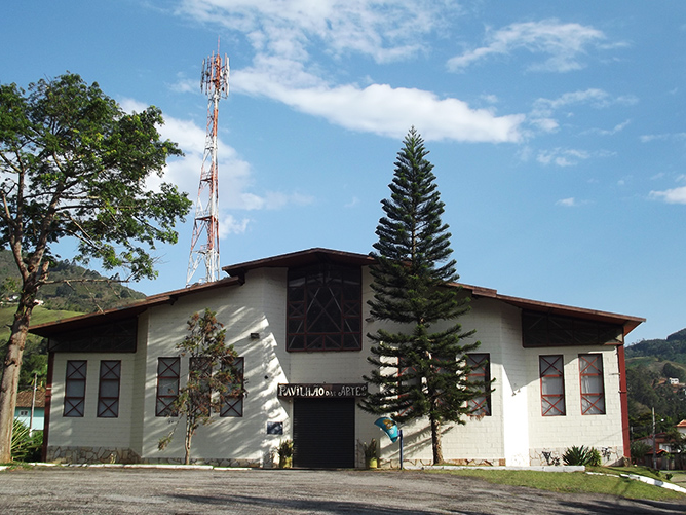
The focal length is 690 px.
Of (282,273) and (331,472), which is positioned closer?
(331,472)

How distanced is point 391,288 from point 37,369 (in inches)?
1889

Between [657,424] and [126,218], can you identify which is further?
[657,424]

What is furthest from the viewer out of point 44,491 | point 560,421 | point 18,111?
point 560,421

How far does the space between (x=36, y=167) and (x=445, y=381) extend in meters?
11.8

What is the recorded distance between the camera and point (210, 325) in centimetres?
1940

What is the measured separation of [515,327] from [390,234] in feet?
15.7

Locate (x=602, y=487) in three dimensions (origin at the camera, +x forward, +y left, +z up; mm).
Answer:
(13743, -5174, -4592)

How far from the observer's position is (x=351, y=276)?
20.7 metres

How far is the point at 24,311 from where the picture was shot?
1719 cm

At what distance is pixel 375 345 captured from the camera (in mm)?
19921

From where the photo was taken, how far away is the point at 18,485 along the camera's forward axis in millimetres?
10620

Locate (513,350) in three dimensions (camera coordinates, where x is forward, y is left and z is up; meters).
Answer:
(20.43, -5.08, -2.75)

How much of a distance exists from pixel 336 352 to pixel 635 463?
11590mm

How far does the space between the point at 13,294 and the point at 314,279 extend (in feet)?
27.3

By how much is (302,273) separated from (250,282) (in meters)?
1.61

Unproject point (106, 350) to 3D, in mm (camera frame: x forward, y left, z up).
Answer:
(21821, 7575, -2959)

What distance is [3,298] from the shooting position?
56.1 ft

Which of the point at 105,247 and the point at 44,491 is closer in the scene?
the point at 44,491

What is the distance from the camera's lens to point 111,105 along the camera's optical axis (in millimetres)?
18262

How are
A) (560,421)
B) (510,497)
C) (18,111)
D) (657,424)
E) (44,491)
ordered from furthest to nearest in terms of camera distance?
(657,424) > (560,421) > (18,111) > (510,497) > (44,491)

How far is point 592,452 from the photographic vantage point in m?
19.7

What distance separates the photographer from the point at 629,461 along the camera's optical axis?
20004mm
